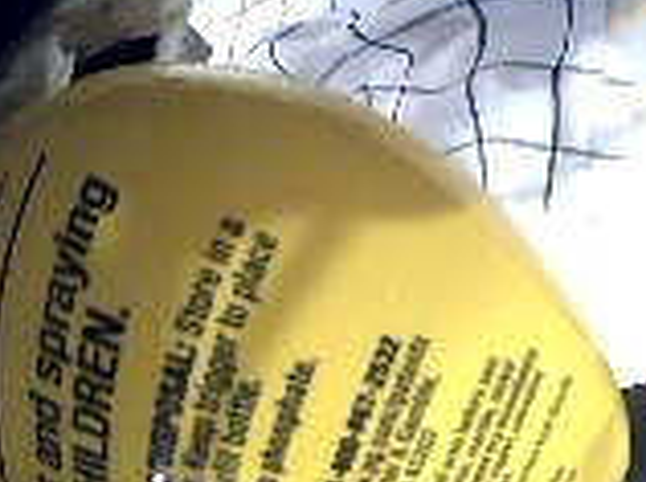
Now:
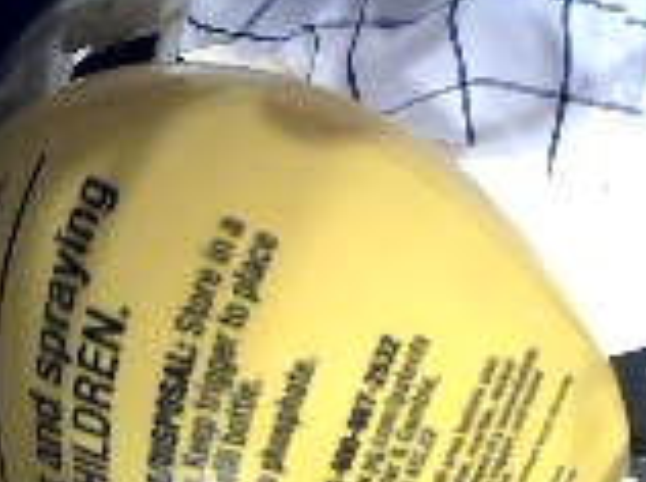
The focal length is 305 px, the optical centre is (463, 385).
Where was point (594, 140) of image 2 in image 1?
[590, 175]
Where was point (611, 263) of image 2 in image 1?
[613, 294]
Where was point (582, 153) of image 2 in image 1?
[579, 187]
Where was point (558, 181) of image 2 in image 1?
[555, 215]
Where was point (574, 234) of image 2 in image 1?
[578, 267]
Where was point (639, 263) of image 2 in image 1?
[639, 293]
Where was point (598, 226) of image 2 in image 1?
[600, 259]
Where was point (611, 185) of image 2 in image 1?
[608, 221]
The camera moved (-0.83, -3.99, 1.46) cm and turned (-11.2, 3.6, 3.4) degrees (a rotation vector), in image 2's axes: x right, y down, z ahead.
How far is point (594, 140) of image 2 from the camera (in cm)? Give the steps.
Match in image 1: (590, 175)
Lens distortion: too large to triangulate
Depth by eye ≈ 12.9 cm
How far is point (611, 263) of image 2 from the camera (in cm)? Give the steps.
Match in image 1: (613, 294)
Lens distortion: too large to triangulate
Depth by eye ≈ 23.6 cm
